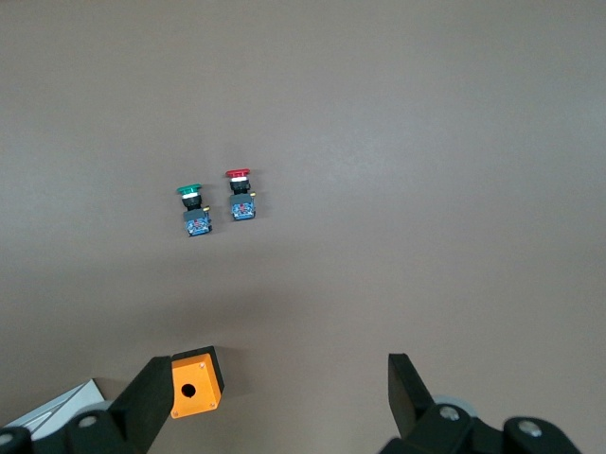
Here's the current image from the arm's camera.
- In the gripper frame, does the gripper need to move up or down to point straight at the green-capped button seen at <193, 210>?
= up
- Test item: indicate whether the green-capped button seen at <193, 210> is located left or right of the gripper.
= left
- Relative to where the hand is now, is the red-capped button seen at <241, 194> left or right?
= left
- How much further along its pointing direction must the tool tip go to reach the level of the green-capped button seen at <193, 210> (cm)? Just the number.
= 41.5
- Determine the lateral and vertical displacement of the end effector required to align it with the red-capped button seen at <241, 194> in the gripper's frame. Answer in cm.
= 8.4 left, 6.5 up
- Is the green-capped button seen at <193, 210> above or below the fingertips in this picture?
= above
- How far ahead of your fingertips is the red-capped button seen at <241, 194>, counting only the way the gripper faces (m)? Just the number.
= 0.420
